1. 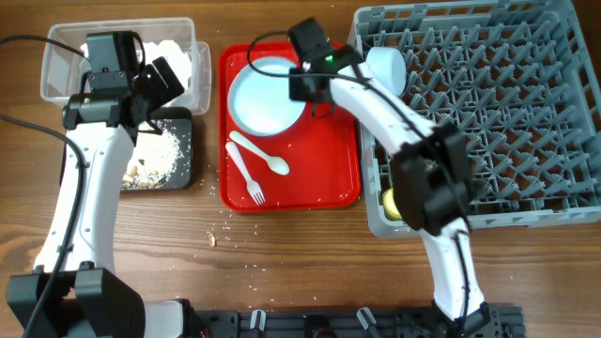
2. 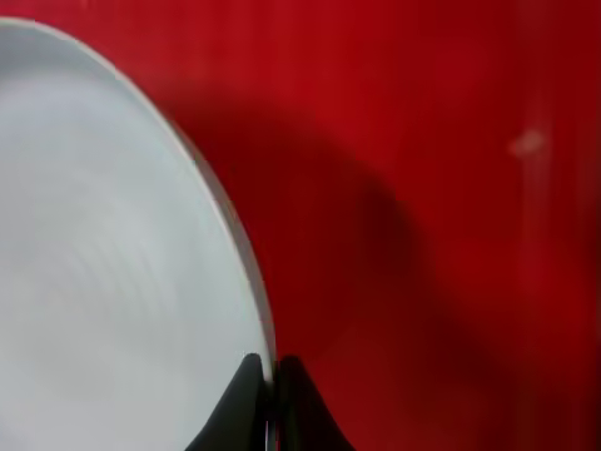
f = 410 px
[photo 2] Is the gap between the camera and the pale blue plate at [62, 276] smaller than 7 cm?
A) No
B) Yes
A
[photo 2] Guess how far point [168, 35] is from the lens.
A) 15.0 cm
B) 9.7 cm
A
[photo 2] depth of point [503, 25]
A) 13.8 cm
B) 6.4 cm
A
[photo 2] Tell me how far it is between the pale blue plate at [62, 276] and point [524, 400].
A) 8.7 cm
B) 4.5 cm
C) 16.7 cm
C
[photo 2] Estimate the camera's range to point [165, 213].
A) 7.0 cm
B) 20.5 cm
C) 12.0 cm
C
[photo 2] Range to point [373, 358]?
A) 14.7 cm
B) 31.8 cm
A
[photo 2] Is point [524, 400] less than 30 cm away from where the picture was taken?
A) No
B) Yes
B
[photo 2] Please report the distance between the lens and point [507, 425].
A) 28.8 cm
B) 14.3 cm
B
